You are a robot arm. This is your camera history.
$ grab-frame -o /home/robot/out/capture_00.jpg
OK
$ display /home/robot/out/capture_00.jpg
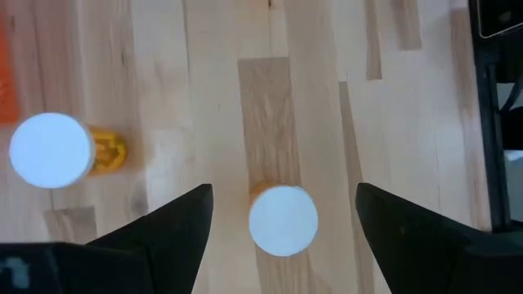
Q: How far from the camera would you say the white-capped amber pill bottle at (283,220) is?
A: 16.9 centimeters
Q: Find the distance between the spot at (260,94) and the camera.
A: 23.6 centimeters
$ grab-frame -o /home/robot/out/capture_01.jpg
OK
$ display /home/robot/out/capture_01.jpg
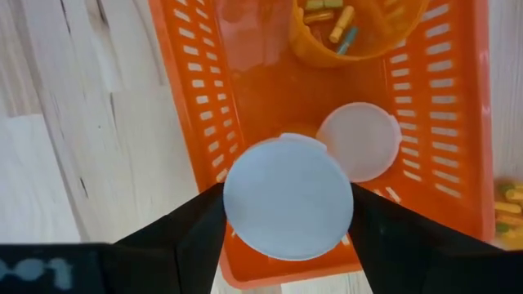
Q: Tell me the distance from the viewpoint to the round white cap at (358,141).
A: 14.7 centimeters
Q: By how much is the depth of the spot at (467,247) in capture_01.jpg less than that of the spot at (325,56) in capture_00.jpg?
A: 18.6 centimeters
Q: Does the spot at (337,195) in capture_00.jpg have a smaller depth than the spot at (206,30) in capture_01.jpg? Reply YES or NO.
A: NO
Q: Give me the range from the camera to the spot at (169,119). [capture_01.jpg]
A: 15.7 centimeters
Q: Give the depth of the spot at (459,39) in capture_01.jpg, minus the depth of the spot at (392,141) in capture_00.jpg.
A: -15.1 centimeters
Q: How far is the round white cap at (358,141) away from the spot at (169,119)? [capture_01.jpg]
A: 11.0 centimeters
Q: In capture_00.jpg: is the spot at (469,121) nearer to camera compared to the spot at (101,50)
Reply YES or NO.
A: NO
